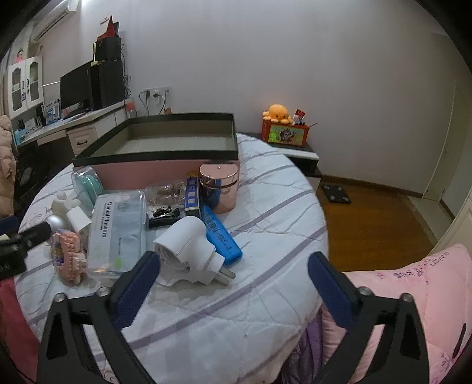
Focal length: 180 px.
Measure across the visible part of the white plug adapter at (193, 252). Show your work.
Physical size ≈ 5.6 cm
Edge pixels: (193, 216), (194, 282)
Size in pixels = √((194 − 193)² + (282 − 216)²) = 66 px
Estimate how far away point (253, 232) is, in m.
0.198
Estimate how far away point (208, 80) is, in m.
1.152
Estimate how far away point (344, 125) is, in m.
1.300
